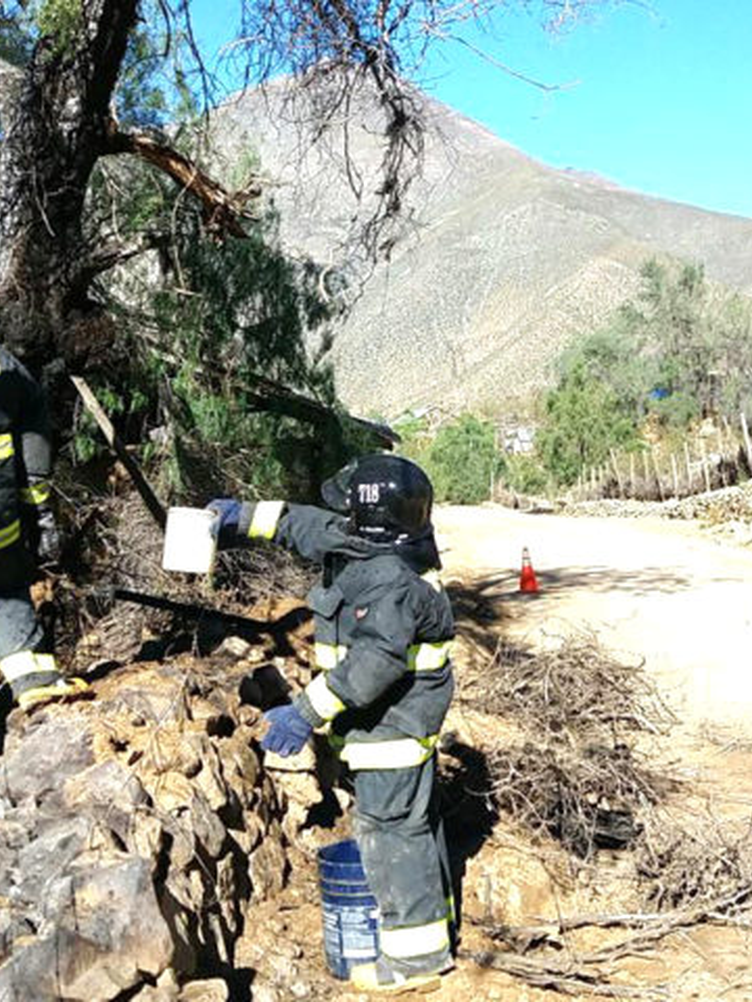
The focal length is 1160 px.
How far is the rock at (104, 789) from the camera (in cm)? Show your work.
Edge pixels: (61, 789), (148, 796)
Real span: about 30.2 cm
Span in pixels = sqrt((148 - 61)^2 + (796 - 789)^2) = 87 px
Distance = focal length * real span / span in pixels = 1160 * 30.2 / 87 = 402.7 cm
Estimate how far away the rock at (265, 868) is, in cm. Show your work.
Edge pixels: (268, 836), (268, 895)
Real span: about 24.0 cm
Span in pixels = 895 - 836 = 59 px
Distance = focal length * real span / span in pixels = 1160 * 24.0 / 59 = 471.9 cm
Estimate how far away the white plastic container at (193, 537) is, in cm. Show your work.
Edge pixels: (189, 506), (189, 574)
Real span: about 28.0 cm
Span in pixels = 574 - 506 = 68 px
Distance = focal length * real span / span in pixels = 1160 * 28.0 / 68 = 477.6 cm
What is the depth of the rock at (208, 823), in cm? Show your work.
Edge pixels: (190, 802), (223, 853)
Real span: about 21.8 cm
Span in pixels = sqrt((223 - 190)^2 + (853 - 802)^2) = 61 px
Distance = focal length * real span / span in pixels = 1160 * 21.8 / 61 = 414.6 cm
